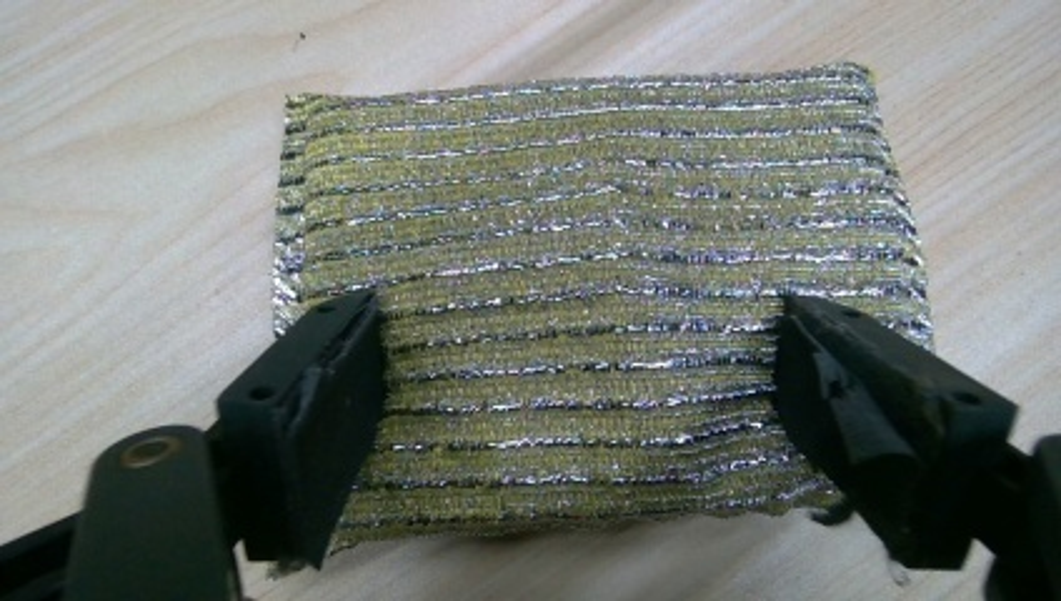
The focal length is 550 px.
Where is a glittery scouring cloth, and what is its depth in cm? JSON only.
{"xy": [579, 221], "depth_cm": 9.3}
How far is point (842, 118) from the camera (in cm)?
10.1
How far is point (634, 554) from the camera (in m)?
0.105
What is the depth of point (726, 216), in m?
0.095
